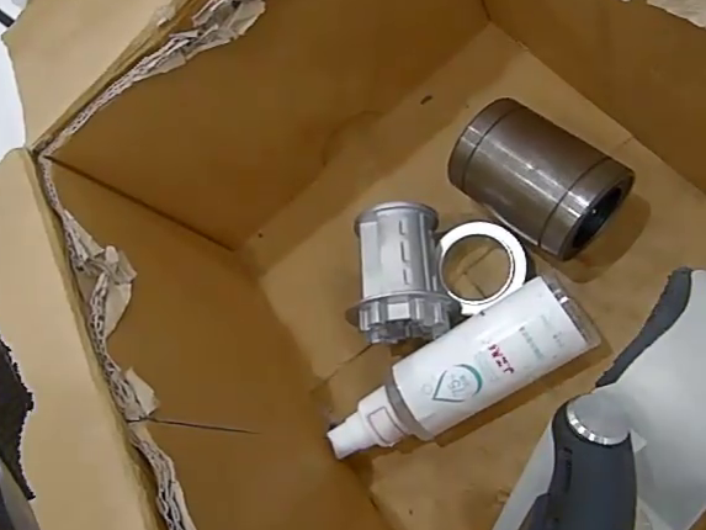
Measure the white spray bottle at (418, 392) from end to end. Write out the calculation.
Actual span ≈ 13.9 cm
Endpoints: (330, 443), (573, 304)
Span in pixels = √((573 - 330)² + (443 - 304)²) = 280 px
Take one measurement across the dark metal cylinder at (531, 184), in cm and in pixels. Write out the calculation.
Actual span ≈ 5.3 cm
Endpoints: (507, 227), (565, 129)
Span in pixels = √((565 - 507)² + (227 - 129)²) = 114 px
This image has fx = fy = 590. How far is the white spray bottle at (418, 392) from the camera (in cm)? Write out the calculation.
Distance = focal length · actual span / span in pixels = 590 · 13.9 / 280 = 29.3 cm
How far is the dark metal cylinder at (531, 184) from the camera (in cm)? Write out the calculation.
Distance = focal length · actual span / span in pixels = 590 · 5.3 / 114 = 27.4 cm
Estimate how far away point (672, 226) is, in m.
0.274
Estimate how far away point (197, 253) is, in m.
0.350
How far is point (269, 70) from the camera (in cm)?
31.7
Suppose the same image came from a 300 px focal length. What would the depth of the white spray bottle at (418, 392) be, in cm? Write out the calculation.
Distance = focal length · actual span / span in pixels = 300 · 13.9 / 280 = 14.9 cm
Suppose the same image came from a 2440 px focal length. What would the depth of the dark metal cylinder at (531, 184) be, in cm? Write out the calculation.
Distance = focal length · actual span / span in pixels = 2440 · 5.3 / 114 = 113.4 cm
